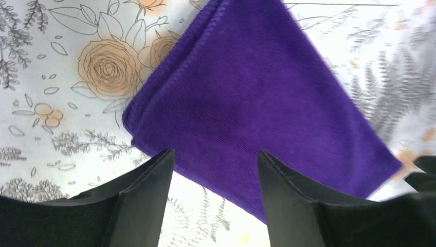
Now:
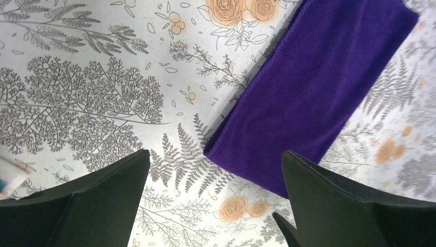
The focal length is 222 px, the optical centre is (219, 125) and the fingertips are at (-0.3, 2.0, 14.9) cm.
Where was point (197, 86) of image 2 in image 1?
[110, 174]
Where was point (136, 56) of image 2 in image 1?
[11, 166]
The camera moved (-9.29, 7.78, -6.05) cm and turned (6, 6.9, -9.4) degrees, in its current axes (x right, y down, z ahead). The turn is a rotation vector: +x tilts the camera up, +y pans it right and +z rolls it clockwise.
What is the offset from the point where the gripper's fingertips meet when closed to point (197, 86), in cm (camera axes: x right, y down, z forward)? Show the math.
Same point in image 1: (110, 174)
Lens distortion: small
Corrected for the turn = (110, 174) rotated by (-6, -6.9, 9.4) degrees = (62, 181)
Parallax in x = 62 - 197 = -135 px
Pixels from centre = 62 - 219 = -157 px
Depth = (focal length · move right - pixels from centre · move ahead) / parallax = (222 · (-9.29) - (-157) · (-6.05)) / (-135) = (-2062.38 - 949.85) / (-135) = -3012.23 / (-135) = 22.3 cm
Right of the camera = (x - centre x) · depth / focal length = (197 - 219) · 22.3 / 222 = -2.2 cm
Down from the camera = (y - centre y) · depth / focal length = (86 - 125) · 22.3 / 222 = -3.9 cm
From the fingertips = (right, down, depth) - fingertips = (-2.2, -3.9, 22.3) - (-0.3, 2.0, 14.9) = (-1.9, -5.9, 7.4) cm
Between the fingers? no
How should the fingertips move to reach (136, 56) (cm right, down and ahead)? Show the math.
Same point in image 1: (11, 166)
Lens distortion: small
Corrected for the turn = (11, 166) rotated by (-6, -6.9, 9.4) degrees = (-58, 155)
Parallax in x = -58 - 136 = -194 px
Pixels from centre = -58 - 219 = -277 px
Depth = (focal length · move right - pixels from centre · move ahead) / parallax = (222 · (-9.29) - (-277) · (-6.05)) / (-194) = (-2062.38 - 1675.85) / (-194) = -3738.23 / (-194) = 19.3 cm
Right of the camera = (x - centre x) · depth / focal length = (136 - 219) · 19.3 / 222 = -7.2 cm
Down from the camera = (y - centre y) · depth / focal length = (56 - 125) · 19.3 / 222 = -6.0 cm
From the fingertips = (right, down, depth) - fingertips = (-7.2, -6.0, 19.3) - (-0.3, 2.0, 14.9) = (-6.9, -8.0, 4.4) cm
Between the fingers? no
